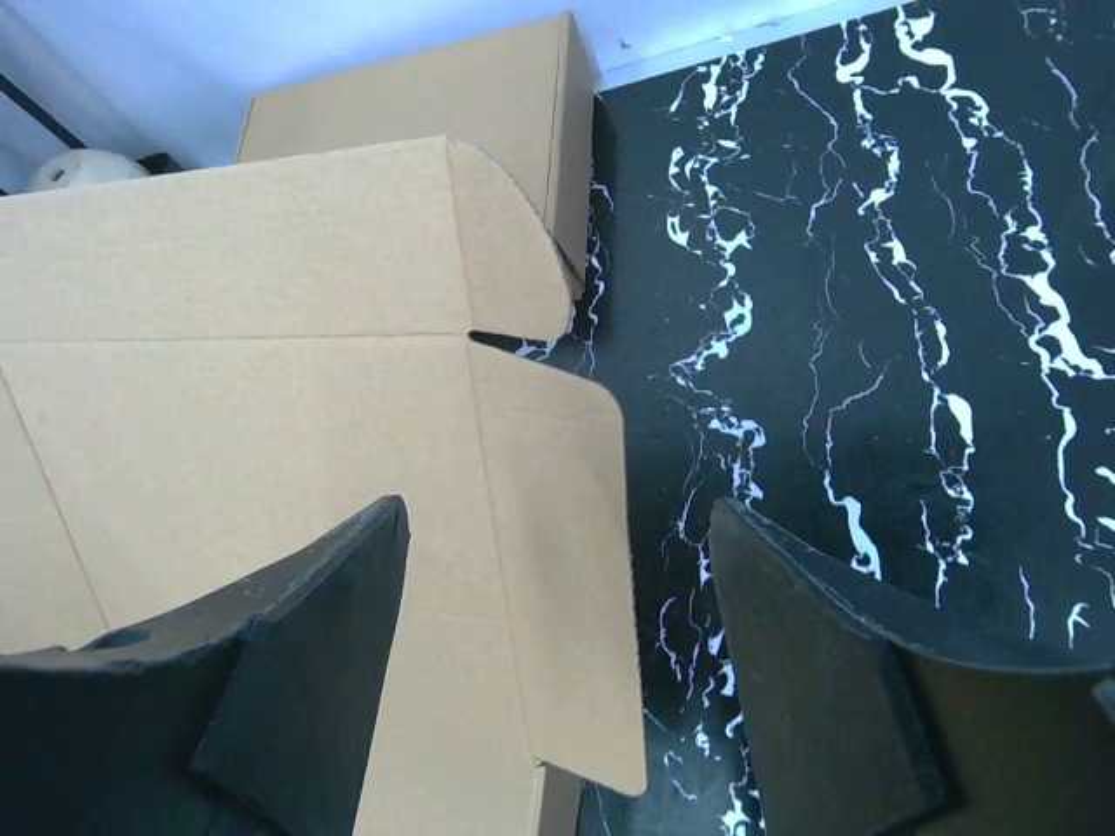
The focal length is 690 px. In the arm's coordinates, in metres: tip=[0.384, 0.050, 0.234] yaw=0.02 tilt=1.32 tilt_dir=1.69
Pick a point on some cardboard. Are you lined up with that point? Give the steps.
Cardboard: pixel (222, 335)
Spot straight below the gripper: (639, 581)
Error right in the picture ≈ -0.146 m
Error up in the picture ≈ 0.094 m
Picture right, in the arm's axes = (cos(yaw), sin(yaw)) = (cos(0.02), sin(0.02)) = (1.000, 0.020)
Picture up, in the arm's axes = (-sin(yaw), cos(yaw)) = (-0.020, 1.000)
Move = error right * picture right + error up * picture up = -0.146 * (1.000, 0.020) + 0.094 * (-0.020, 1.000) = (-0.148, 0.091) m
New position = tip + move = (0.384, 0.050) + (-0.148, 0.091) = (0.236, 0.141) m
Length of the move = sqrt((-0.148)^2 + 0.091^2) = 0.174 m
Lined up (within 0.02 m)? 0.174 >= 0.02, so no
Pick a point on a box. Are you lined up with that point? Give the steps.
Box: pixel (509, 91)
Spot straight below the gripper: (639, 581)
Error right in the picture ≈ -0.083 m
Error up in the picture ≈ 0.328 m
Picture right, in the arm's axes = (cos(yaw), sin(yaw)) = (cos(0.02), sin(0.02)) = (1.000, 0.020)
Picture up, in the arm's axes = (-sin(yaw), cos(yaw)) = (-0.020, 1.000)
Move = error right * picture right + error up * picture up = -0.083 * (1.000, 0.020) + 0.328 * (-0.020, 1.000) = (-0.090, 0.326) m
New position = tip + move = (0.384, 0.050) + (-0.090, 0.326) = (0.294, 0.376) m
Length of the move = sqrt((-0.090)^2 + 0.326^2) = 0.338 m
Lined up (within 0.02 m)? 0.338 >= 0.02, so no
